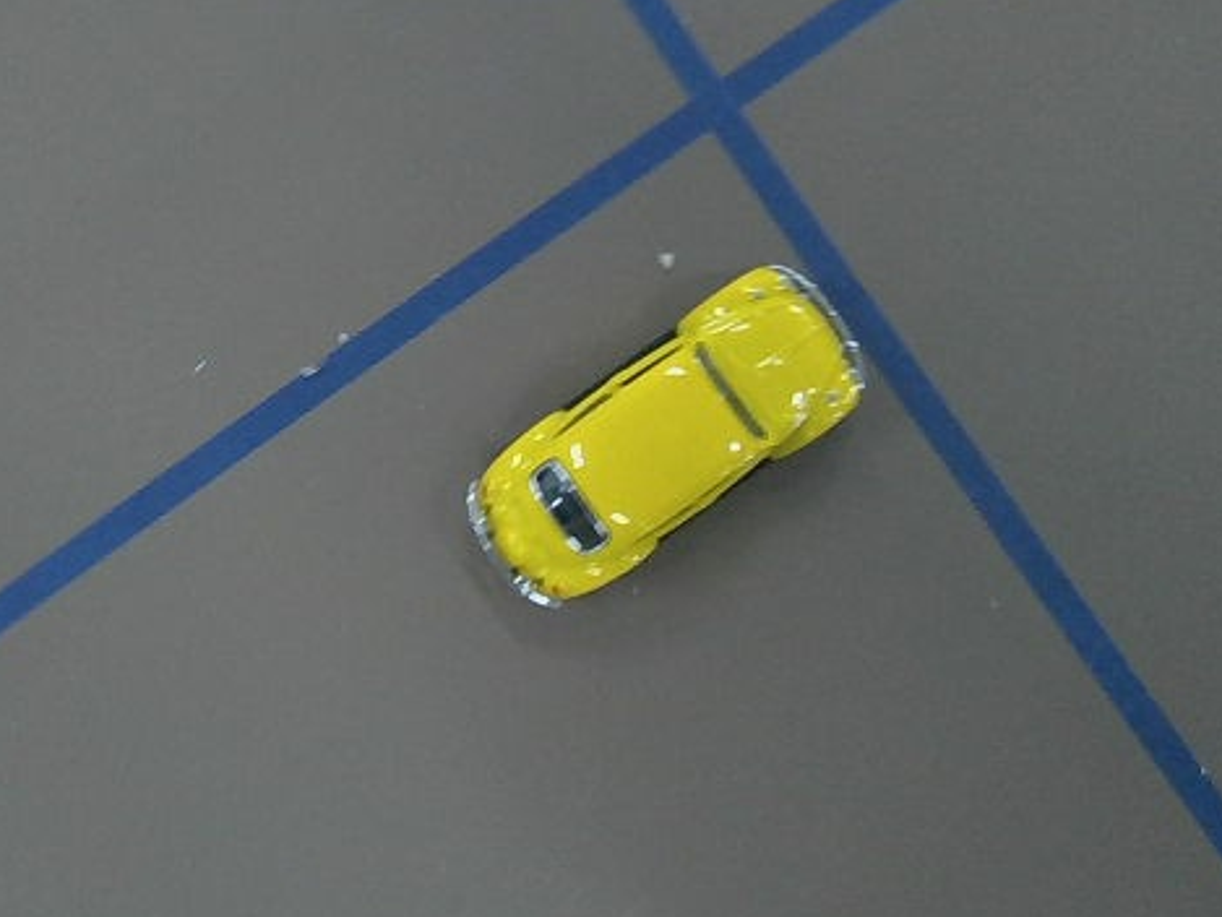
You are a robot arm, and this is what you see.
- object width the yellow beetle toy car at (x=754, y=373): 4.0 cm.
